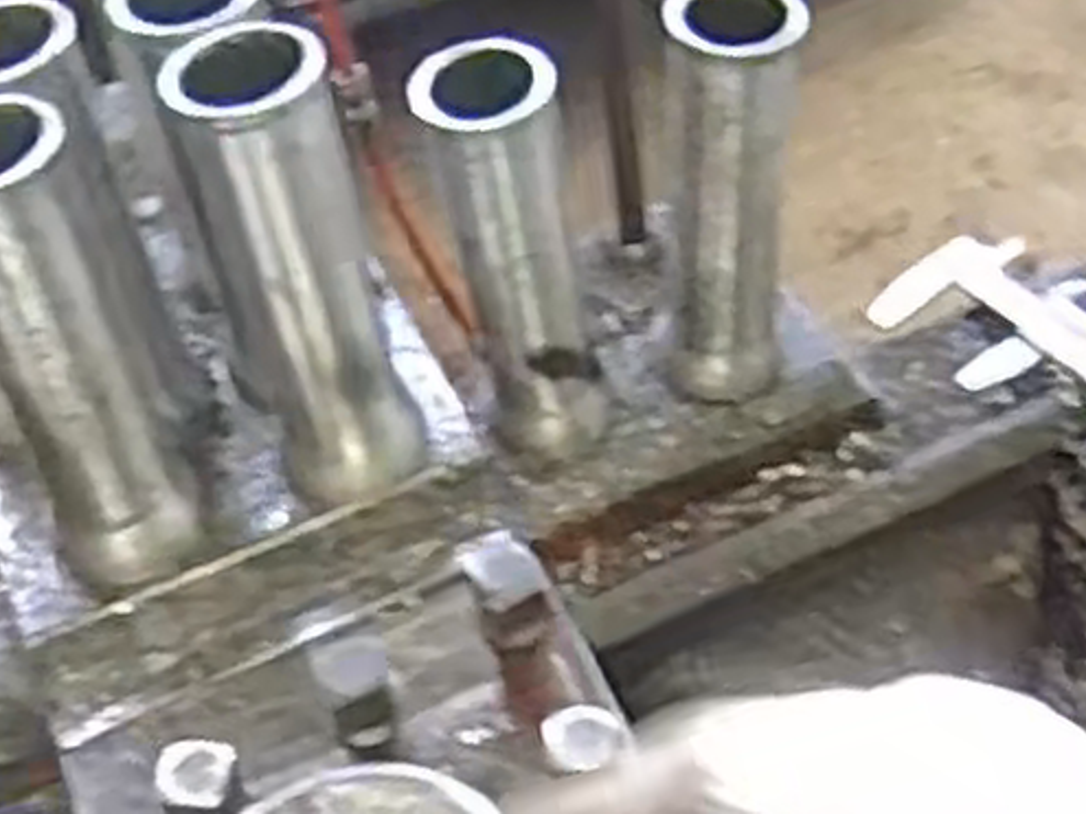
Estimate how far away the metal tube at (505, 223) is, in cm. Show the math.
Edges: (466, 40), (580, 456)
True size ≈ 17.5 cm
Size in the image = sqrt((580 - 466)^2 + (456 - 40)^2) = 431 px
Focal length ≈ 1710 px
Distance from the camera = focal length * true size / size in the image = 1710 * 17.5 / 431 = 69.4 cm
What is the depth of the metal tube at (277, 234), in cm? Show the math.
Edges: (225, 28), (384, 494)
True size ≈ 17.9 cm
Size in the image = sqrt((384 - 225)^2 + (494 - 28)^2) = 492 px
Distance from the camera = focal length * true size / size in the image = 1710 * 17.9 / 492 = 62.2 cm
